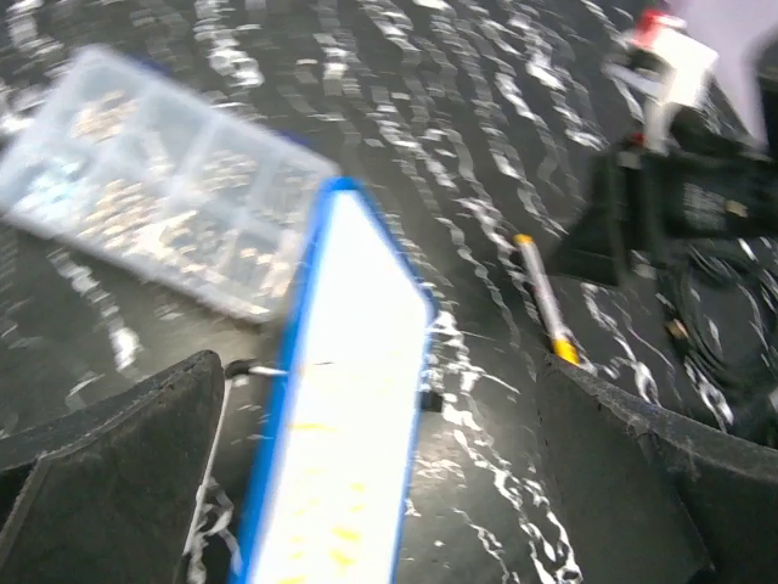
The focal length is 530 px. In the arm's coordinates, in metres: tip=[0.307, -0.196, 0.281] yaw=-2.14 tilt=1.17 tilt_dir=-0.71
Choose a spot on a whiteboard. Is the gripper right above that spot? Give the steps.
Whiteboard: at (321, 526)
Spot straight below the gripper: (316, 387)
Gap right in the picture: about 0.013 m
Gap up in the picture: about -0.061 m
Picture right, in the arm's axes = (cos(yaw), sin(yaw)) = (cos(-2.14), sin(-2.14)) = (-0.539, -0.842)
Picture up, in the arm's axes = (-sin(yaw), cos(yaw)) = (0.842, -0.539)
Move = gap right * picture right + gap up * picture up = 0.013 * (-0.539, -0.842) + (-0.061) * (0.842, -0.539) = (-0.058, 0.022) m
New position = tip + move = (0.307, -0.196) + (-0.058, 0.022) = (0.249, -0.174) m
Length of the move = sqrt((-0.058)^2 + 0.022^2) = 0.062 m
Lined up (within 0.02 m)? 0.062 >= 0.02, so no
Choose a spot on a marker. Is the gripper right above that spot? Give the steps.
Marker: at (557, 329)
Spot straight below the gripper: (316, 387)
Gap right in the picture: about 0.251 m
Gap up in the picture: about 0.077 m
Picture right, in the arm's axes = (cos(yaw), sin(yaw)) = (cos(-2.14), sin(-2.14)) = (-0.539, -0.842)
Picture up, in the arm's axes = (-sin(yaw), cos(yaw)) = (0.842, -0.539)
Move = gap right * picture right + gap up * picture up = 0.251 * (-0.539, -0.842) + 0.077 * (0.842, -0.539) = (-0.070, -0.253) m
New position = tip + move = (0.307, -0.196) + (-0.070, -0.253) = (0.237, -0.449) m
Length of the move = sqrt((-0.070)^2 + (-0.253)^2) = 0.263 m
Lined up (within 0.02 m)? 0.263 >= 0.02, so no
